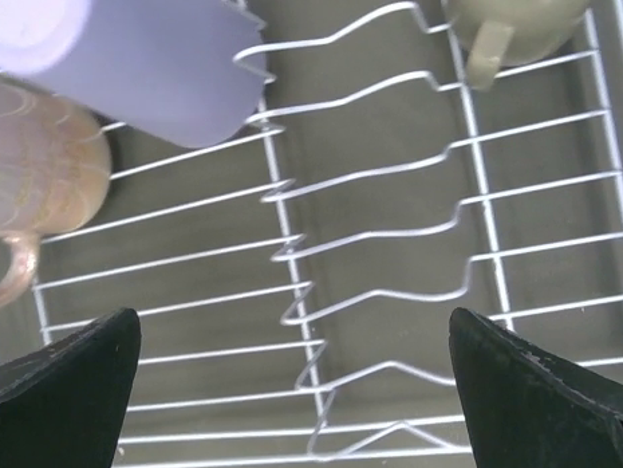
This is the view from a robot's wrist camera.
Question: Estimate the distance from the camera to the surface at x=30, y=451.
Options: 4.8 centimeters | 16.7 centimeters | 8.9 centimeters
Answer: 8.9 centimeters

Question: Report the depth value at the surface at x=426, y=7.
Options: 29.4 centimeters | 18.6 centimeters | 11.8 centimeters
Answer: 29.4 centimeters

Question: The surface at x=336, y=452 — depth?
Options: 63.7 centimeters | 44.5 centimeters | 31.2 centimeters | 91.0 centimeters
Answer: 31.2 centimeters

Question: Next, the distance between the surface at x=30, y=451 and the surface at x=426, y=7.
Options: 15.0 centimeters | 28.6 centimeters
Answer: 28.6 centimeters

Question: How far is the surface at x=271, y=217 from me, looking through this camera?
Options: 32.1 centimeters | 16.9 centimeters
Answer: 32.1 centimeters

